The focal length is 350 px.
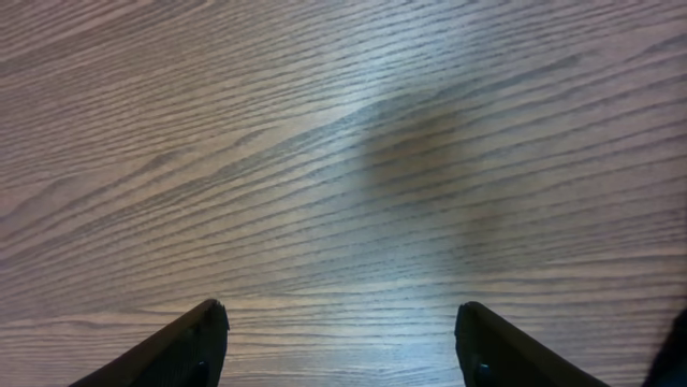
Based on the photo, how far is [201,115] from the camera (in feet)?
0.780

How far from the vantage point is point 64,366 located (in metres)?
0.332

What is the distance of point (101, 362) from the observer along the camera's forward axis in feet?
1.052

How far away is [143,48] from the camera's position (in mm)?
234

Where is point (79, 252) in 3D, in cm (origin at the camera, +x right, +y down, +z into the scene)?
(-22.0, 5.1, 29.1)

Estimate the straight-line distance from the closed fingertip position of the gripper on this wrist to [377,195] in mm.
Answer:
139

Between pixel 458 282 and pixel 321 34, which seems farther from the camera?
pixel 458 282

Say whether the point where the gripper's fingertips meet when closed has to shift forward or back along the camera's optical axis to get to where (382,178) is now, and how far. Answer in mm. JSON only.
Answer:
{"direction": "forward", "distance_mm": 129}

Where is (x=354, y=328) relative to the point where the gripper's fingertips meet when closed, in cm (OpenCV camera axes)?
(1.1, 6.6, 16.2)

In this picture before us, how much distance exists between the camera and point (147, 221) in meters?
0.270

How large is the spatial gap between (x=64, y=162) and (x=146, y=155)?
7.6 cm

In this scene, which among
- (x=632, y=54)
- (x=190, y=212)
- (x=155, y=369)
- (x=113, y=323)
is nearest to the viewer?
(x=155, y=369)

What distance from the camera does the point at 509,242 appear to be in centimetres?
21.8

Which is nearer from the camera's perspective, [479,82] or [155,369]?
[155,369]

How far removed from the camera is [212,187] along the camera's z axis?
0.822ft

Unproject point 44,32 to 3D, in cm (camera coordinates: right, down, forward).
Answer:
(-21.0, -11.3, 24.6)

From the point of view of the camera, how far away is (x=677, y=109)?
0.183m

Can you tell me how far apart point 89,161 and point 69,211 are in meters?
0.051

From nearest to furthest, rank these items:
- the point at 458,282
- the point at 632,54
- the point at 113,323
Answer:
the point at 632,54 → the point at 458,282 → the point at 113,323

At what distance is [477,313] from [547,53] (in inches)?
6.64

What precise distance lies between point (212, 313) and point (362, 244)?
161 mm

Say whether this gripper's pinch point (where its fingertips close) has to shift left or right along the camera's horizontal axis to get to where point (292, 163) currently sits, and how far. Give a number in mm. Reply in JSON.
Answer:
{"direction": "left", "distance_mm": 32}

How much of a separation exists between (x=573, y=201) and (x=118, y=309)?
0.357 metres

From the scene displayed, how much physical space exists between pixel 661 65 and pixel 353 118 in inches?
6.46

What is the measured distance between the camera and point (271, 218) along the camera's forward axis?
247 millimetres

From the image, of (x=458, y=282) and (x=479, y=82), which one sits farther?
(x=458, y=282)

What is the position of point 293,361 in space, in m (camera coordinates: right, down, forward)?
(-0.037, 0.135, 0.276)
